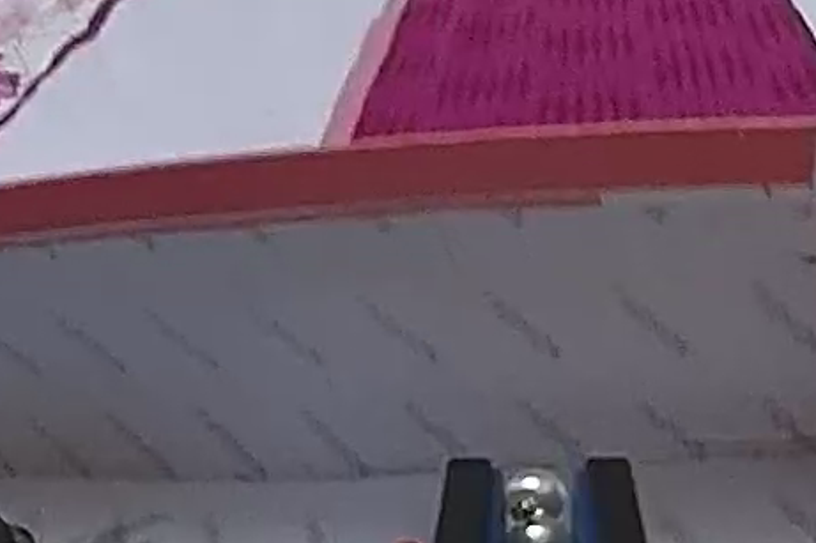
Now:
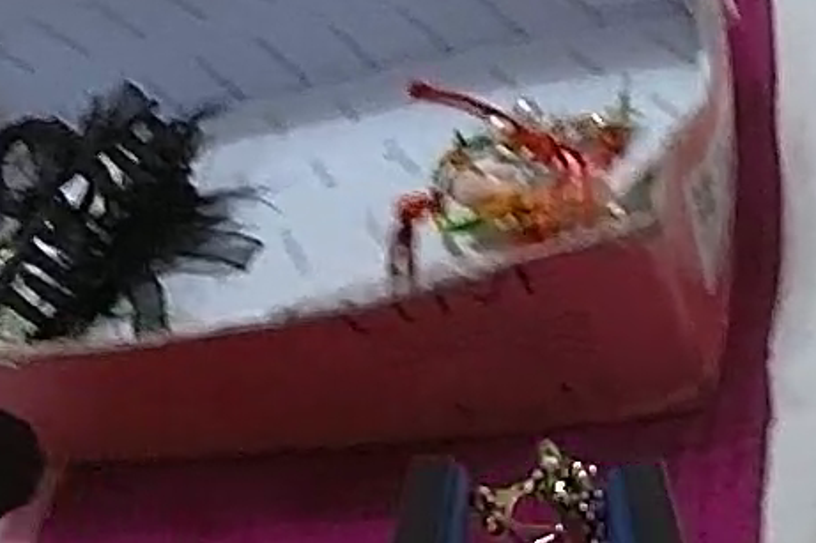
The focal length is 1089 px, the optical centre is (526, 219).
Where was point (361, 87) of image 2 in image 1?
[343, 500]
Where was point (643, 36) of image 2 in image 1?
[770, 500]
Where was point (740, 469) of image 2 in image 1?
out of view
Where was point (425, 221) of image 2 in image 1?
out of view
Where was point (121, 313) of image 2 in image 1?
out of view
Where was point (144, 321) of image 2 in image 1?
out of view
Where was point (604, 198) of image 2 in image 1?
out of view
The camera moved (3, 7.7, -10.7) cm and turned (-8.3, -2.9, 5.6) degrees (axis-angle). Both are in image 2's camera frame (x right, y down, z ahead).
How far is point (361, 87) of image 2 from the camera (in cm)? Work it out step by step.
Match in image 1: (343, 500)
Lens distortion: too large to triangulate
Depth by eye ≈ 35.5 cm
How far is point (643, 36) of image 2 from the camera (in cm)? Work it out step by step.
Match in image 1: (770, 500)
Lens distortion: too large to triangulate
Depth by eye ≈ 32.7 cm
